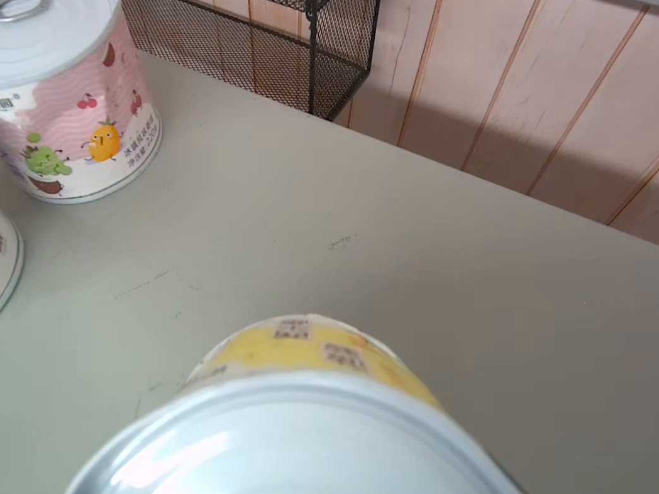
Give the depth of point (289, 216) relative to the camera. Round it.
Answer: Around 0.18 meters
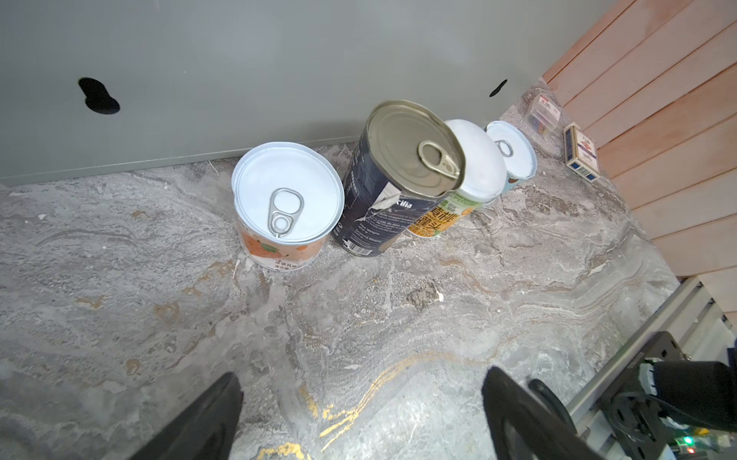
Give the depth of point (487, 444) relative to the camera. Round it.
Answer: Around 0.22 meters
